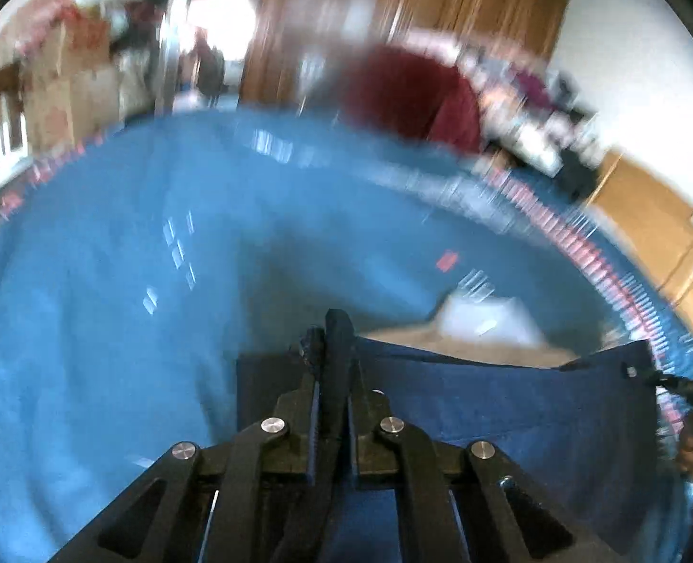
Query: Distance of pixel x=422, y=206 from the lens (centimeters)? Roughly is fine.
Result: 54
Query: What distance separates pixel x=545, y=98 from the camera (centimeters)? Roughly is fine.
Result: 112
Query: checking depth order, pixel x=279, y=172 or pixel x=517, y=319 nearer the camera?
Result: pixel x=517, y=319
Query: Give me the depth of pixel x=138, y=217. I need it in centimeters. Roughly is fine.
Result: 28
